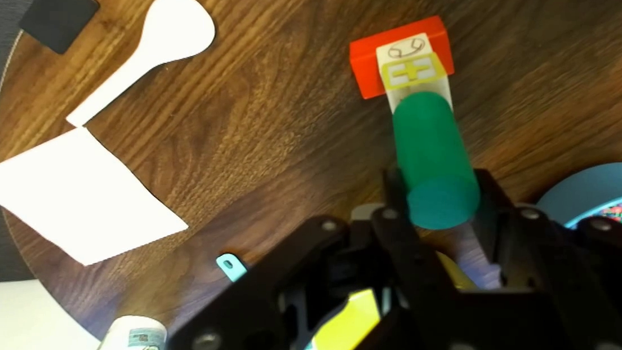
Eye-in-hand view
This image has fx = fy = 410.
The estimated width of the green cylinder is 2.7 centimetres.
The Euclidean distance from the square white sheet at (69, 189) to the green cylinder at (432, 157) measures 32.8 centimetres.
